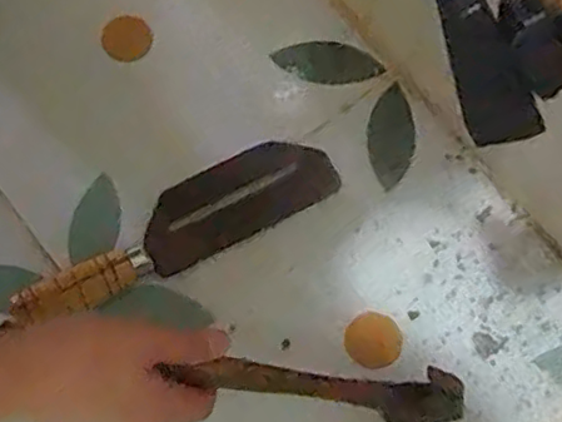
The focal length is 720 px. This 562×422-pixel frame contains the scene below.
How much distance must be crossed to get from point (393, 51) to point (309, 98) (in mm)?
72

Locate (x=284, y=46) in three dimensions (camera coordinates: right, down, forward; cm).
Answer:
(0.1, -12.7, 58.5)

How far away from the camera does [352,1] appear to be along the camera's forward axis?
0.586 metres

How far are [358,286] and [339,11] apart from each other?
0.218 meters

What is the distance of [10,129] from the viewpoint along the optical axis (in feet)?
1.773

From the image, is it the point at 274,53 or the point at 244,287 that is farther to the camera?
the point at 274,53

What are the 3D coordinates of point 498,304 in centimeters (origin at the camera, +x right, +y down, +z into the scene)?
(15.5, 6.9, 54.1)

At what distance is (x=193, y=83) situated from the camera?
1.880 feet

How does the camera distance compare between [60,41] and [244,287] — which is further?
[60,41]

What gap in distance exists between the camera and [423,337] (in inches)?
20.72

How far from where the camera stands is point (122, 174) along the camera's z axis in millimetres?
543

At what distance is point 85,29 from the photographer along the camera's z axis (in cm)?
58.1

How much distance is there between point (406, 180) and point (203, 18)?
0.204 m

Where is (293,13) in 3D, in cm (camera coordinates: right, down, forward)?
(0.8, -15.3, 59.1)

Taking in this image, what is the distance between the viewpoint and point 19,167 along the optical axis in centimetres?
53.0

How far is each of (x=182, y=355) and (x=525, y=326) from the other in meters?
0.265

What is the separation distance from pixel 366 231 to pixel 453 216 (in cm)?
6.6

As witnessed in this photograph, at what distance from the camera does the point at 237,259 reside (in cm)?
52.7

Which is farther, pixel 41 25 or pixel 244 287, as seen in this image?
pixel 41 25

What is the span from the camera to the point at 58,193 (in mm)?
530

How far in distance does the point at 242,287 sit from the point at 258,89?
0.518ft
